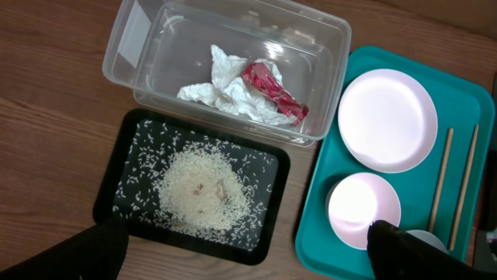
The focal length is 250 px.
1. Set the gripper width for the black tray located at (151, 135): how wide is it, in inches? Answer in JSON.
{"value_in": 7.8}
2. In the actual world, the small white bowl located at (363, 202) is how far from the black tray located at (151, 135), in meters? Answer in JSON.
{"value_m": 0.386}
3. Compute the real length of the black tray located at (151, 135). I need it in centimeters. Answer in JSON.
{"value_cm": 28.6}
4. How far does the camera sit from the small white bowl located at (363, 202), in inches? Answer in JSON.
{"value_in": 17.6}
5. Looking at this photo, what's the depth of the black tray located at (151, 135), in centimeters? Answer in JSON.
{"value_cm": 42.2}
